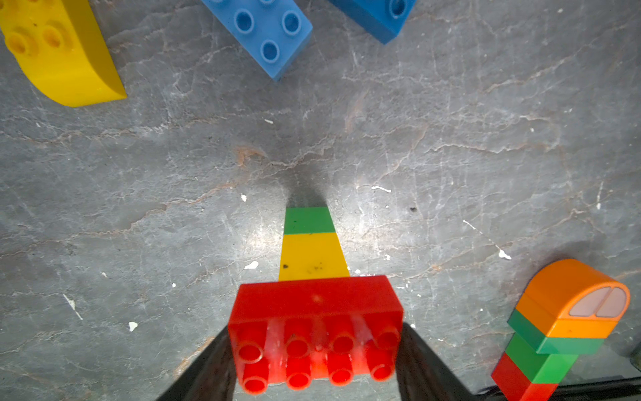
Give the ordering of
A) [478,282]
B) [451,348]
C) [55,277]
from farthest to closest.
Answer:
[451,348] > [478,282] > [55,277]

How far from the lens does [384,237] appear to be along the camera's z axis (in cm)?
18.2

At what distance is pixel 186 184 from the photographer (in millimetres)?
153

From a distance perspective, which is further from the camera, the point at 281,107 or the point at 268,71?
the point at 281,107

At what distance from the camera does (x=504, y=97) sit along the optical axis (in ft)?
0.501

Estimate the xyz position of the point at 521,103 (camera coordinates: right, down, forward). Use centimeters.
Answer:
(14.2, -6.5, 15.5)

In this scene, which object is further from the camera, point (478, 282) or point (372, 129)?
point (478, 282)

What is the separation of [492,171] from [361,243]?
11.3 centimetres

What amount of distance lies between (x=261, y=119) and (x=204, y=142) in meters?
0.040

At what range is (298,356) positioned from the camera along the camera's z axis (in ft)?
0.249

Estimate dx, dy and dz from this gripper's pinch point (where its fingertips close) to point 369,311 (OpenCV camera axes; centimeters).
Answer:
(1.8, -1.4, -1.5)

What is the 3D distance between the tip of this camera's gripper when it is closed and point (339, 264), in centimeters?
2.8

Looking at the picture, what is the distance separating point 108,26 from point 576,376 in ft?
1.803

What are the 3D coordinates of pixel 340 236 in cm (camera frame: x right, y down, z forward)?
(1.8, 2.5, 17.9)

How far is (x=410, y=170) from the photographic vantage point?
0.165 meters

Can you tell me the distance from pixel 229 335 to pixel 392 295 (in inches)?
2.41

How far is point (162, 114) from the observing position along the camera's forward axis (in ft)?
0.450

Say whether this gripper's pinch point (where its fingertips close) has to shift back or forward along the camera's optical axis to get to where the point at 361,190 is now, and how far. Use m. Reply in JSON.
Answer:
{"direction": "forward", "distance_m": 0.071}

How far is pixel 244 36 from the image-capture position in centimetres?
11.2

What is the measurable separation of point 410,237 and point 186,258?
7.02 inches

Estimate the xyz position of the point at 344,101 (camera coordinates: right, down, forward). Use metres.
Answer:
(0.017, -0.062, 0.144)

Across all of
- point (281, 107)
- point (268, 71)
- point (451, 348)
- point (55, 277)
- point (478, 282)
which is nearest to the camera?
point (268, 71)

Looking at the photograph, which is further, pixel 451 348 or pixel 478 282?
pixel 451 348

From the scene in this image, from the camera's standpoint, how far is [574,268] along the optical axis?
0.198m

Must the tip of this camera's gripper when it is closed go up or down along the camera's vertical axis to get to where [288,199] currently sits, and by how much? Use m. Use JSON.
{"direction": "up", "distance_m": 0.053}

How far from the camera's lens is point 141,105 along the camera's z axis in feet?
0.441

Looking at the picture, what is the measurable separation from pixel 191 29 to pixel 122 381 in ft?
0.939
